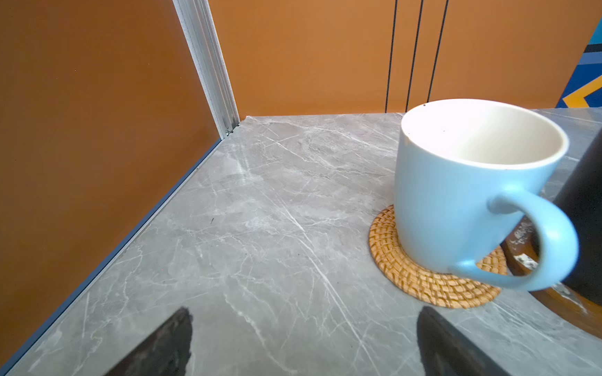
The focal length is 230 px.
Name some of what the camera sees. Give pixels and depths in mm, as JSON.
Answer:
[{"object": "rattan coaster", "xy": [433, 283], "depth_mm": 177}]

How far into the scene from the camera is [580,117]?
33.7 cm

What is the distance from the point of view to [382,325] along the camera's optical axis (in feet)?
0.54

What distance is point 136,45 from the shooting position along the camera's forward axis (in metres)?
0.33

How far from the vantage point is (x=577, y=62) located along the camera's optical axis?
1.156ft

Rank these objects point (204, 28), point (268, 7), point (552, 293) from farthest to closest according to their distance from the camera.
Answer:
point (204, 28), point (268, 7), point (552, 293)

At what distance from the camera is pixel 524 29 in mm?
346

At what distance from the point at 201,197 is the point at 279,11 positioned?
0.33 metres

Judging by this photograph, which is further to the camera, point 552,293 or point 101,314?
point 101,314

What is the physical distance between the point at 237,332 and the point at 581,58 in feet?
1.92

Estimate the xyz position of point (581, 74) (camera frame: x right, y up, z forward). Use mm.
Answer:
(444, 167, 360)

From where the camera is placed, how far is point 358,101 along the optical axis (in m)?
0.46

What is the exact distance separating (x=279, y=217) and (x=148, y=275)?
13.6cm

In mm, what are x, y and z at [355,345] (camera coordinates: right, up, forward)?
(37, -101, 159)

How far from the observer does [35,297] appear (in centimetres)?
23.3

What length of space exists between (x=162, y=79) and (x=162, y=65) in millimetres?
20

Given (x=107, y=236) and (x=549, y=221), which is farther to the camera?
(x=107, y=236)

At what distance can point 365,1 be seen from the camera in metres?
0.37
